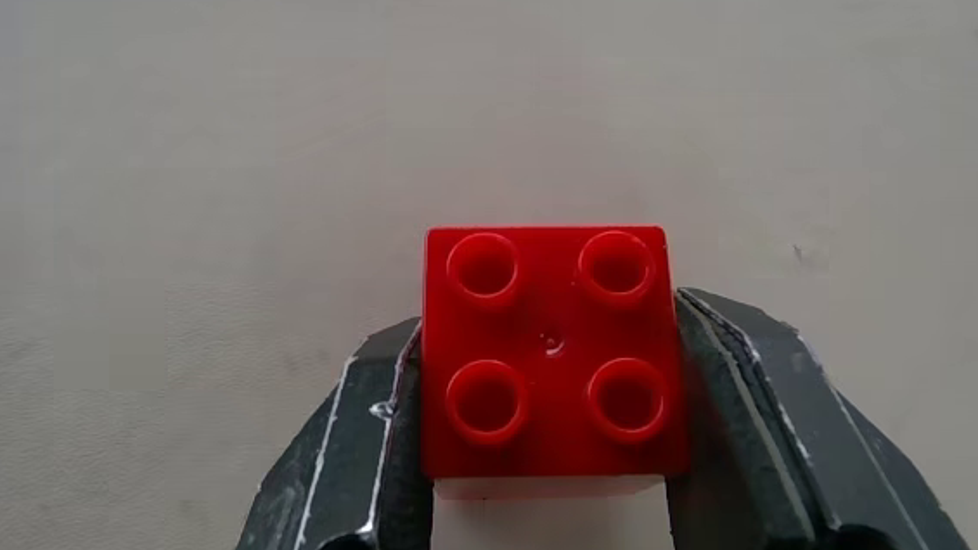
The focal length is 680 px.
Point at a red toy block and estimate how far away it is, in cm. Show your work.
Pixel: (549, 336)
Edges: (421, 354), (679, 349)
Size in pixels = √((679 − 421)² + (354 − 349)²) = 258 px
True size ≈ 3.1 cm
Distance = focal length × true size / size in pixels = 680 × 3.1 / 258 = 8.2 cm
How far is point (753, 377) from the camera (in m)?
0.070
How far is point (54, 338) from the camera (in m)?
0.107
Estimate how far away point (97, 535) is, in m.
0.096
